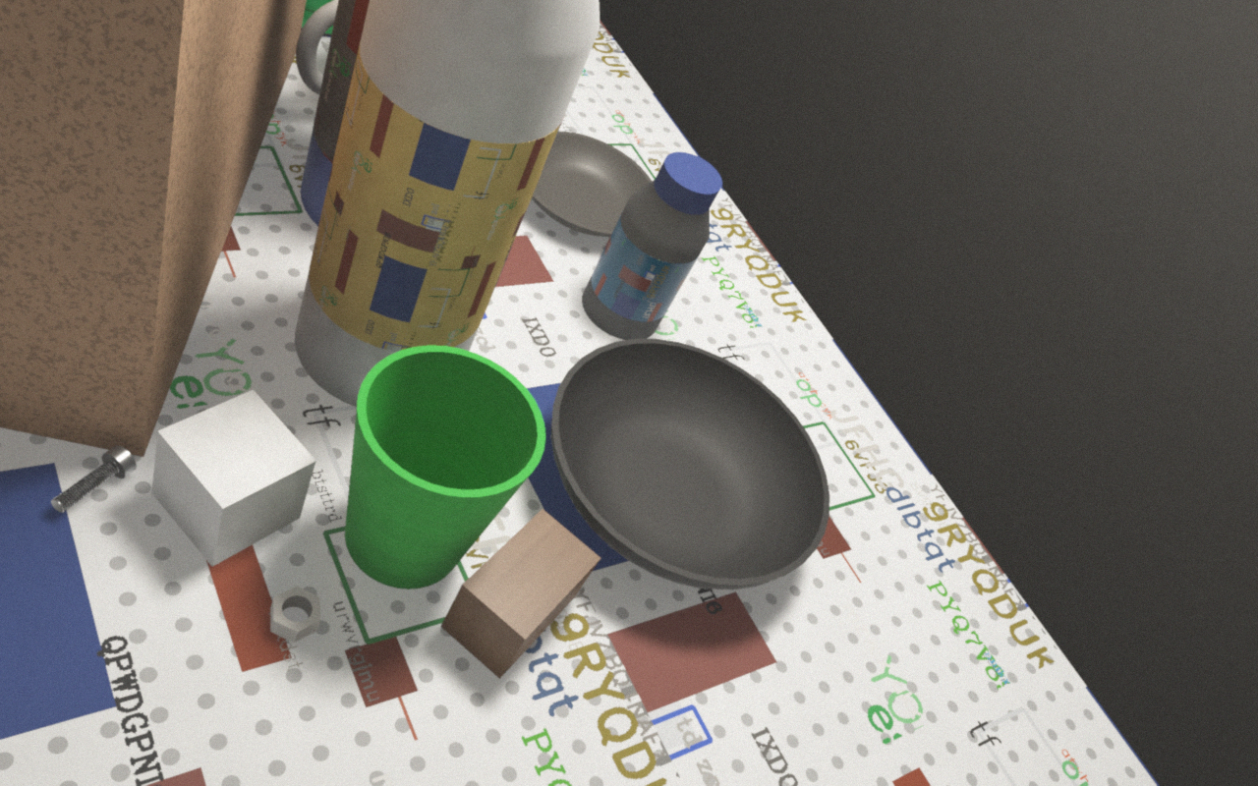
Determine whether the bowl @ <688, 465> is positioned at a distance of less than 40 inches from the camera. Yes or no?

Yes.

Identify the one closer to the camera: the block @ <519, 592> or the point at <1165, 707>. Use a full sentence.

Out of the block @ <519, 592> and the point at <1165, 707>, closest to the camera is the block @ <519, 592>.

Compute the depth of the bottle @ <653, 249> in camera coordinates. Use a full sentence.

In this image, the depth of the bottle @ <653, 249> is roughly 19.8 inches.

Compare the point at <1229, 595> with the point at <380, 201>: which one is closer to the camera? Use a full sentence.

Between the point at <1229, 595> and the point at <380, 201>, the one more in the foreground is the point at <380, 201>.

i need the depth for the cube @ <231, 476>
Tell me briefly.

The cube @ <231, 476> appears at a camera distance of 14.4 inches.

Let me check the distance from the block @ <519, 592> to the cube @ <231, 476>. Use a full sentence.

Taking depth into account, the block @ <519, 592> and the cube @ <231, 476> are 4.3 inches apart.

